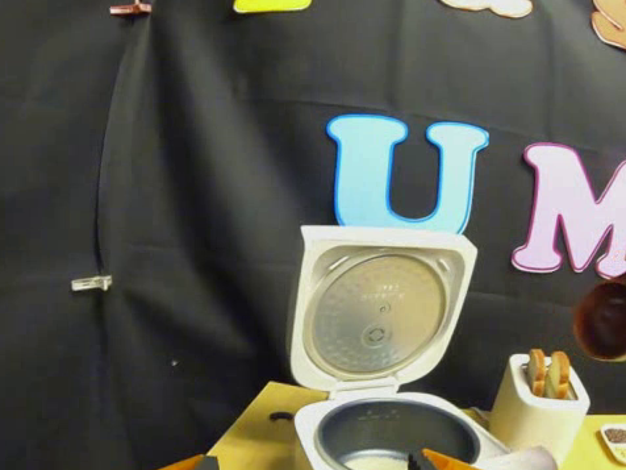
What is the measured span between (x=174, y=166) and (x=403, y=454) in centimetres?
79.8

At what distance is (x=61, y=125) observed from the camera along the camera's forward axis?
73.7 cm

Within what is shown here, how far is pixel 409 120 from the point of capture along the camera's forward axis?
832 millimetres

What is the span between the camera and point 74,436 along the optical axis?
2.513 feet

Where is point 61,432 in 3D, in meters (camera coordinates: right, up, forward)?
(-0.575, -0.495, 0.730)

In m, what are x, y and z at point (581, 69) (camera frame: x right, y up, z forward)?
(0.608, 0.444, 0.747)

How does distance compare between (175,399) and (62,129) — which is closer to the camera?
(62,129)

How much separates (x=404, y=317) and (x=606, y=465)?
531 mm

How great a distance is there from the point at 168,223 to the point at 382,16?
71.6 cm

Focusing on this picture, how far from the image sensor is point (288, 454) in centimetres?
61.7

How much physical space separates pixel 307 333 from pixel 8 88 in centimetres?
73.0

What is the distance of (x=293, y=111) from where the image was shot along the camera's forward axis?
0.863 m

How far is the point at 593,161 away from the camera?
0.760 meters

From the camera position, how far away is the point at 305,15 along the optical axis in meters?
0.834

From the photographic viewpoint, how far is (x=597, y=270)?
30.68 inches

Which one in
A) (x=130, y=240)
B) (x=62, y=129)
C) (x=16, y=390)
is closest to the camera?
(x=16, y=390)

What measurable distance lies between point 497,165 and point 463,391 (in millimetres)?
573

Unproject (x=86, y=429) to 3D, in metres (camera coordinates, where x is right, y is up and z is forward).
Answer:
(-0.551, -0.522, 0.805)

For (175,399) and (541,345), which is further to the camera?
(175,399)

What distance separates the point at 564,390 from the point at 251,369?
2.224ft

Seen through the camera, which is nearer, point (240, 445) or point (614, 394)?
point (240, 445)

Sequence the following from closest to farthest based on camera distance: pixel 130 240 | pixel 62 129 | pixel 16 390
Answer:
pixel 16 390
pixel 62 129
pixel 130 240

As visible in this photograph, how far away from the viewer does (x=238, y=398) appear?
94.3 cm
